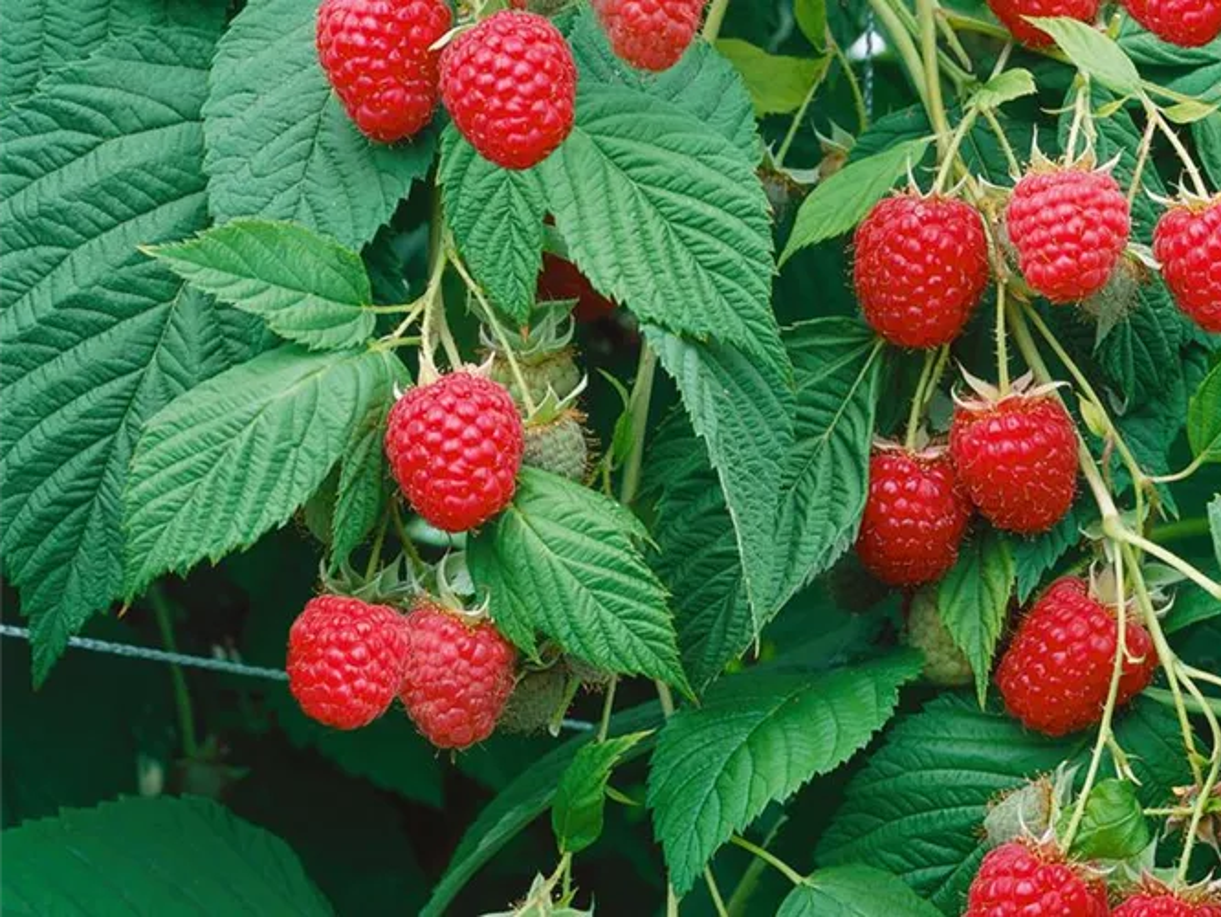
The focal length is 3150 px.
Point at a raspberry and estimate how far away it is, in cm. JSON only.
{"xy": [455, 450], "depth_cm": 48.7}
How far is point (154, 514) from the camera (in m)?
0.49
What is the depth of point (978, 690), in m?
0.54
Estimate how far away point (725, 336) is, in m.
0.51
